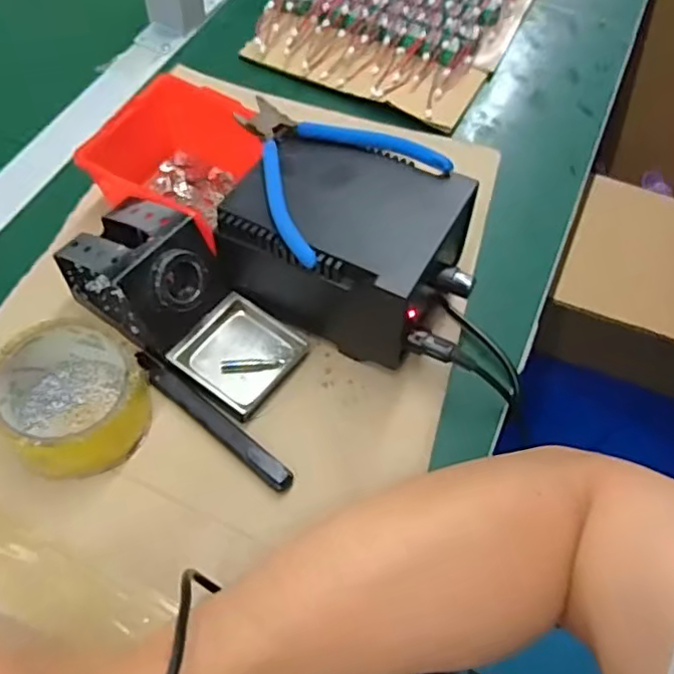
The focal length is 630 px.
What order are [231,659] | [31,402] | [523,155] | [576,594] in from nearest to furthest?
[231,659]
[576,594]
[31,402]
[523,155]

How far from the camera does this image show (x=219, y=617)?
10.92 inches

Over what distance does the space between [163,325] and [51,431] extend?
96 millimetres

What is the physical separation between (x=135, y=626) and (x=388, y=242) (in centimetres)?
26.4

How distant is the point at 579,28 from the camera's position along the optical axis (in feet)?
2.20

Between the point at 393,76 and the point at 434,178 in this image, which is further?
the point at 393,76

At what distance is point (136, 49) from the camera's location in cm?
60.5

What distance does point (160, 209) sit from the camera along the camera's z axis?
1.364 feet

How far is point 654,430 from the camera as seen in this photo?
2.982 feet

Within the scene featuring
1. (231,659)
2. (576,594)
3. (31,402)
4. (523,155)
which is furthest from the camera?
(523,155)

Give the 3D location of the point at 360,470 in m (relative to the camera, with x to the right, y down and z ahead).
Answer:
(0.015, 0.086, 0.401)

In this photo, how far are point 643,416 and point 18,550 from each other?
0.84 m

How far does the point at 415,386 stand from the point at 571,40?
448mm

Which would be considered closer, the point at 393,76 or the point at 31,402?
the point at 31,402

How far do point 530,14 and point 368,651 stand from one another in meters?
0.65

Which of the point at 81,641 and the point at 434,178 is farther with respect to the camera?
the point at 434,178

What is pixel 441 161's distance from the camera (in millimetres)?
416

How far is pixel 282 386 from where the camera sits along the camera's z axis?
0.42 m

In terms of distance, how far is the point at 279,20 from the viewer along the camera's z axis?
609 millimetres

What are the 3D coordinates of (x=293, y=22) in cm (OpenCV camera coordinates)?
(-4.1, -29.8, 60.9)

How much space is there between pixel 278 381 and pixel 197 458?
73mm

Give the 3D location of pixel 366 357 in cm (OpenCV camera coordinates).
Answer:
(2.0, 1.4, 44.0)

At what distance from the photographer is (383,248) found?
1.255ft
